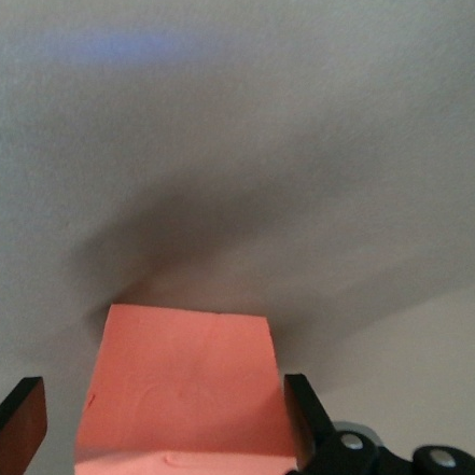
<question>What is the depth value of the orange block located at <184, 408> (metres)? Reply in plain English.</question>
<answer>The orange block located at <184, 408> appears at a camera distance of 0.128 metres.</answer>
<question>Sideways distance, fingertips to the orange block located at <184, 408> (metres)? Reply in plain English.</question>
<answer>The sideways correction needed to align the end effector with the orange block located at <184, 408> is 0.008 metres to the right.</answer>
